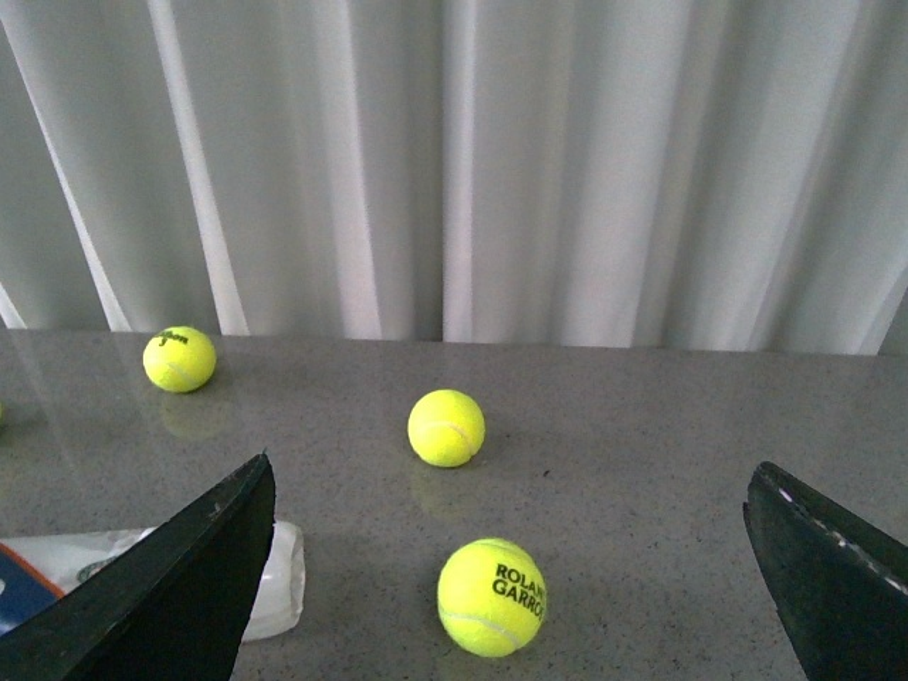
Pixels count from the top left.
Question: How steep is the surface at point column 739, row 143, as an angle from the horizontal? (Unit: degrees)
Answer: 85

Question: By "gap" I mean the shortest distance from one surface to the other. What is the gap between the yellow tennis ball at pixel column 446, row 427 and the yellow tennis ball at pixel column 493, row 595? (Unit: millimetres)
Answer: 132

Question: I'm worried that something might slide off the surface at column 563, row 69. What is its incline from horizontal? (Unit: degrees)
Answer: 83

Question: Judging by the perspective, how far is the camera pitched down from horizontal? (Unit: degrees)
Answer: 28

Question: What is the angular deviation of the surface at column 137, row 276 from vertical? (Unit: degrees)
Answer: 7

